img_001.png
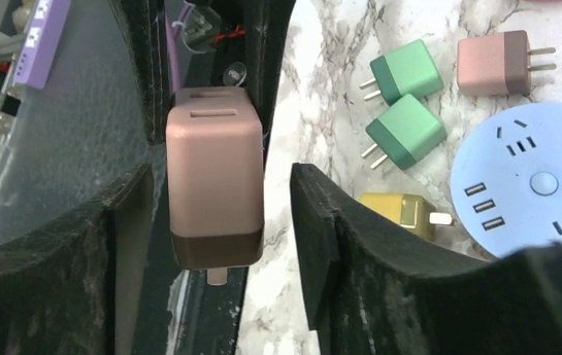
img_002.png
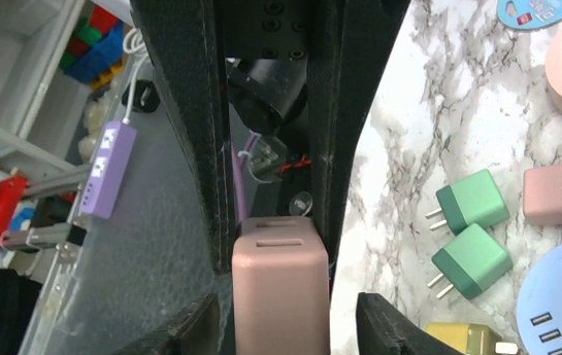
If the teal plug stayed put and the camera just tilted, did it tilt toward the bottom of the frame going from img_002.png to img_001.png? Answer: Yes.
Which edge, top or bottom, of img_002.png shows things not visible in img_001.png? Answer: Top.
